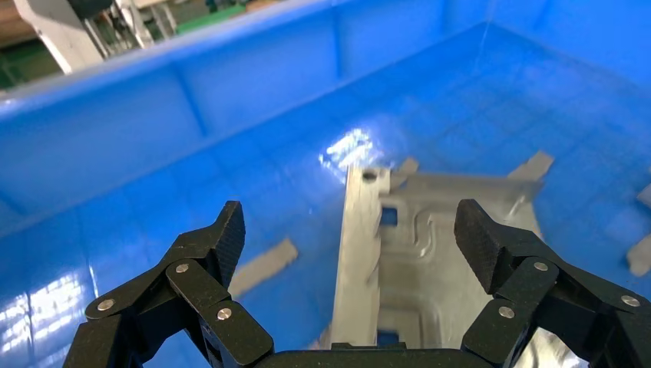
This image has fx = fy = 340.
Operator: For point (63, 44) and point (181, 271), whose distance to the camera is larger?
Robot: point (63, 44)
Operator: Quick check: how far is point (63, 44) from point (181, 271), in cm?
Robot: 69.1
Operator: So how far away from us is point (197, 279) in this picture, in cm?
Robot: 10.2
